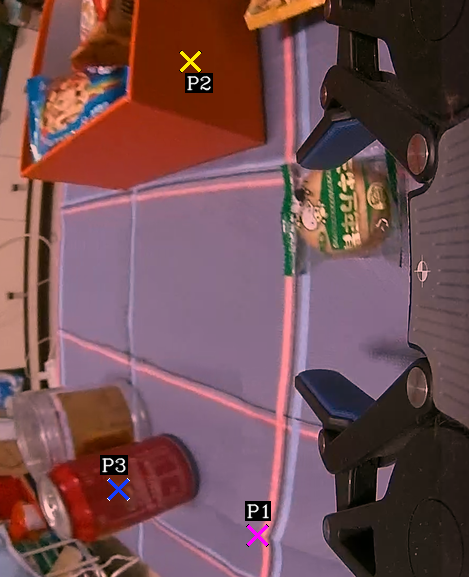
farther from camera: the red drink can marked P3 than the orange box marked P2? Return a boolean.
true
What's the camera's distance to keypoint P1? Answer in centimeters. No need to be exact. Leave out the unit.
25
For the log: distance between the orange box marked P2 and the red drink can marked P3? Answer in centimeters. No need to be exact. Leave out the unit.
27
